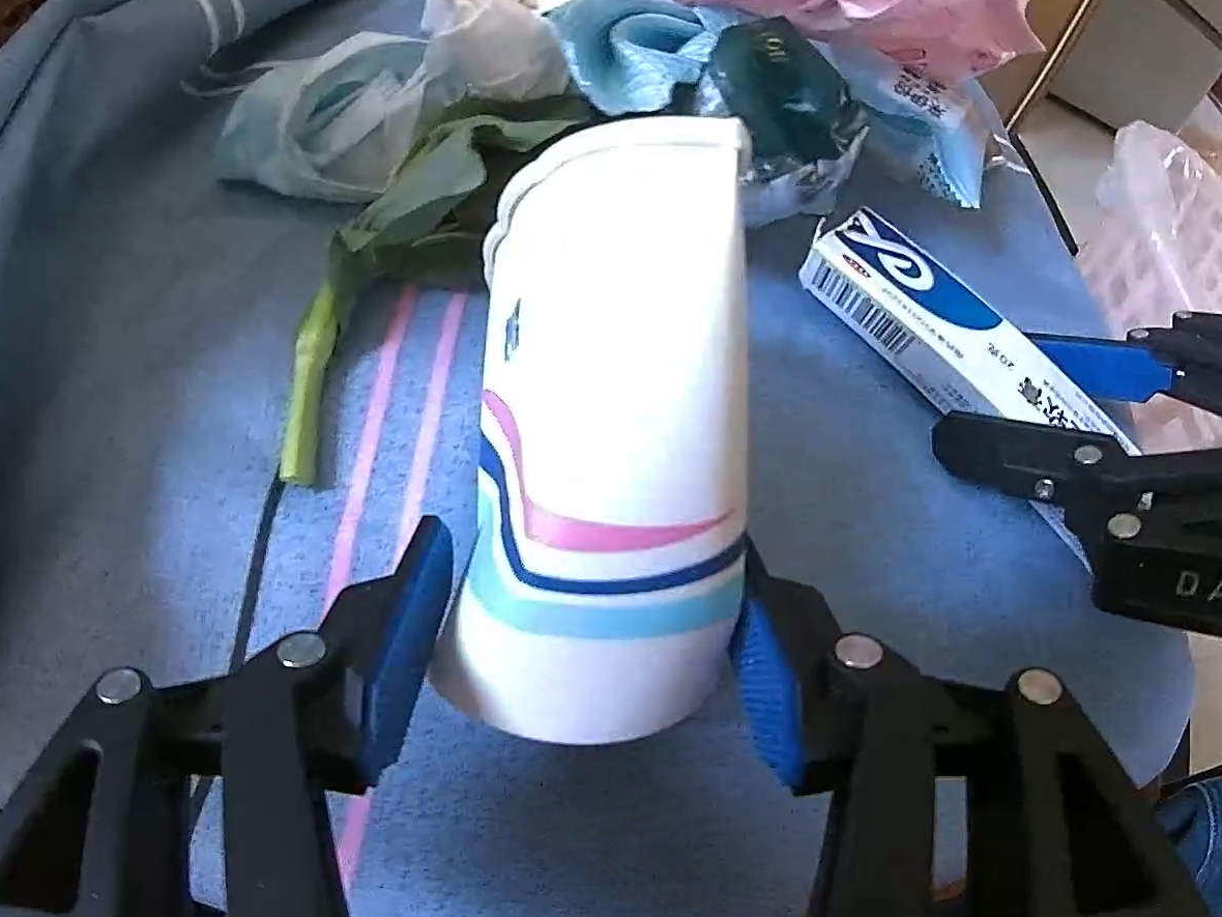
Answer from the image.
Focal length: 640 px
the white paper cup est. width: 4 cm
range to the white paper cup: 9 cm
the blue cloth camera distance: 15 cm
depth to the green stalk: 14 cm
